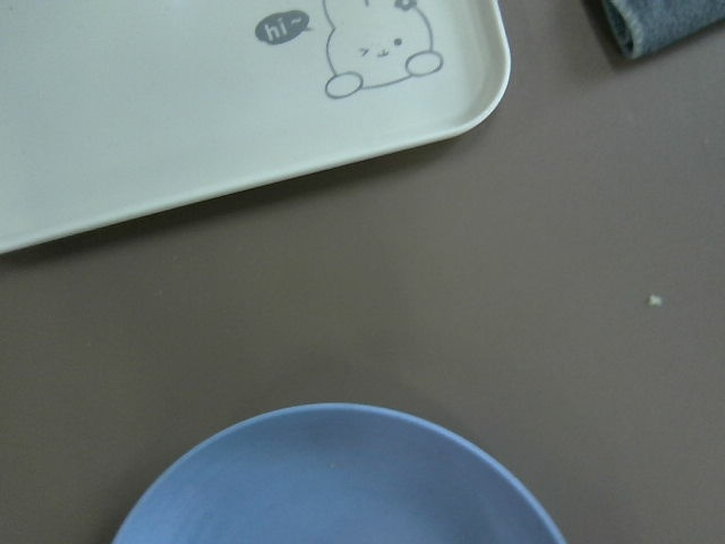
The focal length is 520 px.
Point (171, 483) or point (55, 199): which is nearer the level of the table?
point (55, 199)
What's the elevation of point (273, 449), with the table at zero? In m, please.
0.016 m
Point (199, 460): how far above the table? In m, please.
0.026 m
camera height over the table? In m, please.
0.258 m
